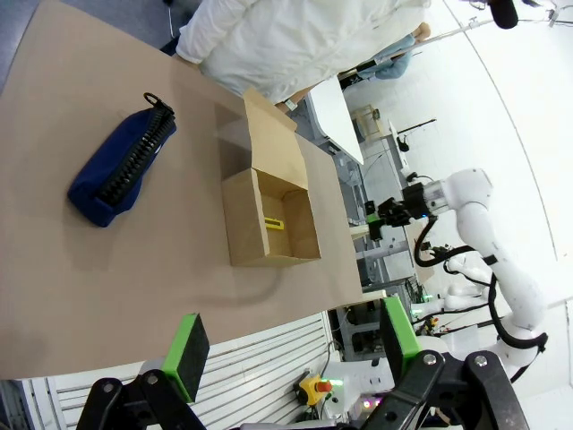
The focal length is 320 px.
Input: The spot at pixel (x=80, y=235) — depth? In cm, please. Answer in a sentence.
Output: The spot at pixel (x=80, y=235) sits 37.9 cm from the camera.
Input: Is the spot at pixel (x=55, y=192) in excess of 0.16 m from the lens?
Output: Yes.
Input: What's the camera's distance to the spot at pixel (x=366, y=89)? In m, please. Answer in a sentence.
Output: Seen from the camera, the spot at pixel (x=366, y=89) lies at a depth of 4.761 m.
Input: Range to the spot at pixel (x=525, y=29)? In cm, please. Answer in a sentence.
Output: Measured from the camera, the spot at pixel (x=525, y=29) is 330.6 cm away.
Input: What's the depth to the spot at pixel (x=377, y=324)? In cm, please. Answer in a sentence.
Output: From the viewpoint of this photo, the spot at pixel (x=377, y=324) is 262.2 cm away.
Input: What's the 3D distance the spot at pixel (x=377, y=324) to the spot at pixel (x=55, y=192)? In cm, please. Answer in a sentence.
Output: The direct distance between the spot at pixel (x=377, y=324) and the spot at pixel (x=55, y=192) works out to 268.3 cm.
